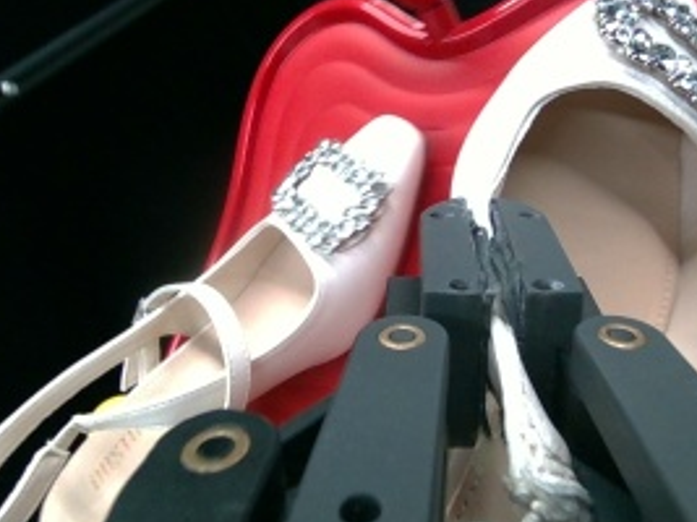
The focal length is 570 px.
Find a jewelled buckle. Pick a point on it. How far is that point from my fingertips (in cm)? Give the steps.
Where the fingertips would meet: at (476, 249), depth ~ 11.2 cm
Jewelled buckle: at (335, 228), depth ~ 23.0 cm
Ahead = object depth - fingertip depth = 23.0 - 11.2 = 11.8 cm
Right of the fingertips ~ -4.8 cm
Down from the fingertips ~ -0.2 cm
Distance = sqrt(ahead**2 + right**2 + down**2) = sqrt(11.8**2 + (-4.8)**2 + (-0.2)**2) = 12.7 cm
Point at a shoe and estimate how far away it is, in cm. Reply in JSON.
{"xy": [270, 314], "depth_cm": 26.0}
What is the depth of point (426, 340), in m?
0.073
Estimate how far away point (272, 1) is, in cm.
143.8
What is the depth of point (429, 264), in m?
0.090
